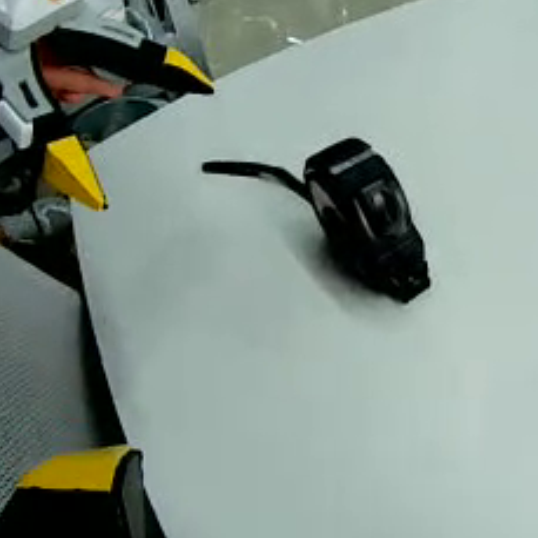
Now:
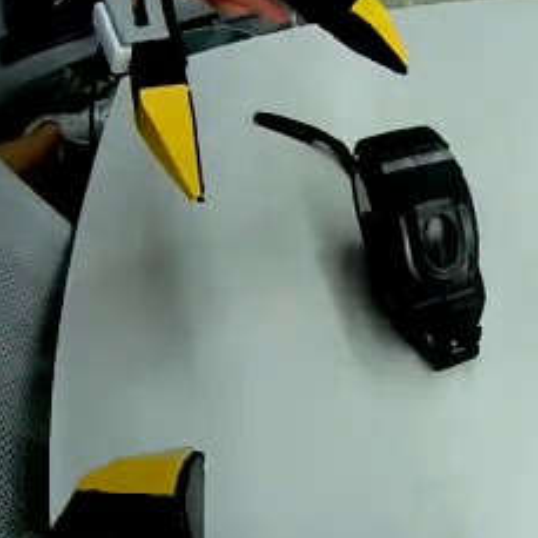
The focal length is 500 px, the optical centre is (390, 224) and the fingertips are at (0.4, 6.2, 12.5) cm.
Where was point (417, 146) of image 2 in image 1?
[350, 152]
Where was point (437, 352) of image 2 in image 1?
[402, 289]
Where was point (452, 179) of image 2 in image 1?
[380, 167]
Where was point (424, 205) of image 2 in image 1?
[367, 187]
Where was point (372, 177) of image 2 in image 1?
[325, 180]
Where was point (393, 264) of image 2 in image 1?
[355, 235]
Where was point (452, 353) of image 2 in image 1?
[413, 286]
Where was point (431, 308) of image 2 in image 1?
[389, 259]
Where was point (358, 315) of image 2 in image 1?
[336, 284]
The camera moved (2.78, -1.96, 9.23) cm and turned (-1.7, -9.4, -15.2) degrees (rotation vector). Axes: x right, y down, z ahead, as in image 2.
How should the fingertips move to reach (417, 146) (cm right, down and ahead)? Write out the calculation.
Match in image 1: (350, 152)
Lens distortion: small
Without the rotation = (350, 152) rotated by (1.7, 9.4, 15.2) degrees = (454, 139)
Disparity in x = 454 - 417 = 37 px
Pixels from centre = 454 - 390 = 64 px
Depth = (focal length * move right - pixels from centre * move ahead) / disparity = (500 * 2.78 - 64 * 9.23) / 37 = (1390 - 590.72) / 37 = 799.28 / 37 = 21.6 cm
Right of the camera = (x - centre x) * depth / focal length = (417 - 390) * 21.6 / 500 = 1.2 cm
Down from the camera = (y - centre y) * depth / focal length = (146 - 224) * 21.6 / 500 = -3.4 cm
From the fingertips = (right, down, depth) - fingertips = (1.2, -3.4, 21.6) - (0.4, 6.2, 12.5) = (0.8, -9.6, 9.1) cm
Between the fingers? no
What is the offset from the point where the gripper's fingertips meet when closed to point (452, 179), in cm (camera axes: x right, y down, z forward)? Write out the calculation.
Match in image 1: (380, 167)
Lens distortion: small
Without the rotation = (380, 167) rotated by (1.7, 9.4, 15.2) degrees = (479, 162)
Disparity in x = 479 - 452 = 27 px
Pixels from centre = 479 - 390 = 89 px
Depth = (focal length * move right - pixels from centre * move ahead) / disparity = (500 * 2.78 - 89 * 9.23) / 27 = (1390 - 821.47) / 27 = 568.53 / 27 = 21.1 cm
Right of the camera = (x - centre x) * depth / focal length = (452 - 390) * 21.1 / 500 = 2.6 cm
Down from the camera = (y - centre y) * depth / focal length = (179 - 224) * 21.1 / 500 = -1.9 cm
From the fingertips = (right, down, depth) - fingertips = (2.6, -1.9, 21.1) - (0.4, 6.2, 12.5) = (2.2, -8.1, 8.6) cm
Between the fingers? no
